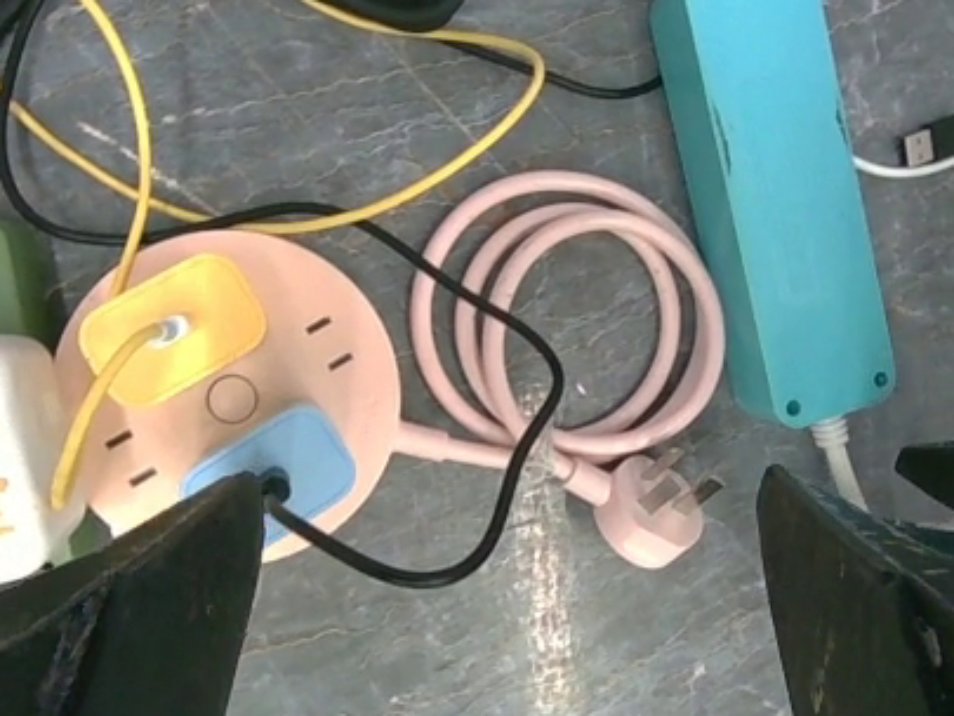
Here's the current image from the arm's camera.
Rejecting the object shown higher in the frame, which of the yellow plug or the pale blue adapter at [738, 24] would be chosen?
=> the yellow plug
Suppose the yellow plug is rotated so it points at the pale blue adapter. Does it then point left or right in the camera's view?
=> right
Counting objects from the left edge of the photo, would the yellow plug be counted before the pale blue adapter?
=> yes
